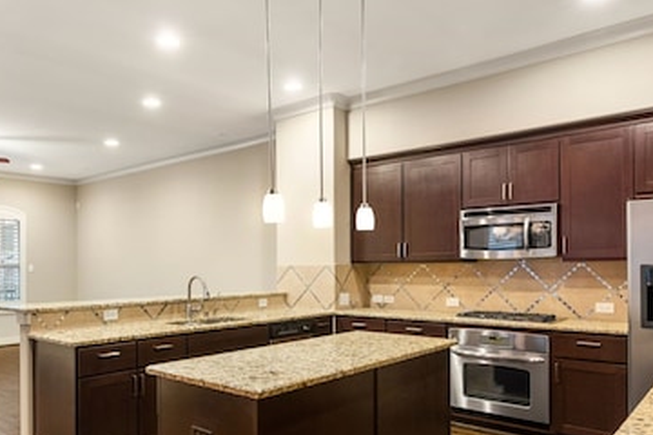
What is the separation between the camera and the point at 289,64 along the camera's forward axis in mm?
4641

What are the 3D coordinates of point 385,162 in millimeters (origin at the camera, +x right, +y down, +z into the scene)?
(529, -509, 5541)

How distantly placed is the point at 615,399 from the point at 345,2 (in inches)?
125

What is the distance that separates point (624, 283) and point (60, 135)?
19.9ft

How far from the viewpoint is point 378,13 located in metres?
3.87

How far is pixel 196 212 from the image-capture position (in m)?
7.67

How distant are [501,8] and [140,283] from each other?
648 cm

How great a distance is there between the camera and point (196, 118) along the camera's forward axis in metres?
6.08

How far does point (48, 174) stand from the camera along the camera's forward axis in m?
8.94

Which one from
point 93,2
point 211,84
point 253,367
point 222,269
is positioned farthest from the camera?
point 222,269

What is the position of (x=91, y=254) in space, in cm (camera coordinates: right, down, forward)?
(-421, 65, 922)

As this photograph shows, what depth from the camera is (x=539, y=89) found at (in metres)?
4.75

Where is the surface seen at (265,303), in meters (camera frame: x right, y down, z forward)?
(-0.62, 0.87, 5.40)

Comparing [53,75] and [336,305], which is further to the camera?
[336,305]

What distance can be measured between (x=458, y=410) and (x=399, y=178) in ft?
7.09

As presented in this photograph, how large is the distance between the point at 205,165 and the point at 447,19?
4.40 metres

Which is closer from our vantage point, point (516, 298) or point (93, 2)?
point (93, 2)

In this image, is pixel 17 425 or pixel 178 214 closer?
pixel 17 425

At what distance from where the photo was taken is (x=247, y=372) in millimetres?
2150

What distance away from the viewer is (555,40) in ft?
14.8

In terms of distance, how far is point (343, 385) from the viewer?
234cm

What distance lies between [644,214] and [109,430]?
11.9 ft

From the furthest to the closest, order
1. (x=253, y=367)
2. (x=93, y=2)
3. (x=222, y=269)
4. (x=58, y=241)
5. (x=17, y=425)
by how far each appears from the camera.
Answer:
(x=58, y=241) > (x=222, y=269) > (x=17, y=425) > (x=93, y=2) > (x=253, y=367)
